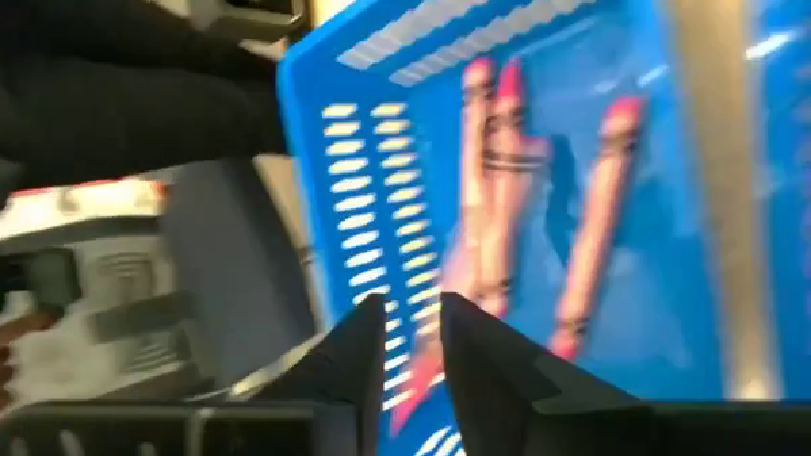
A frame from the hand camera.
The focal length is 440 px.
| the blue tray seen at x=370, y=79 lateral side vs the fingertips | Left. |
| offset from gripper axis to the pink crayon seen at x=623, y=122 | Right: 6.2 cm, then up: 4.1 cm. |
| TCP approach offset of the pink crayon seen at x=623, y=122 | 3.4 cm. |
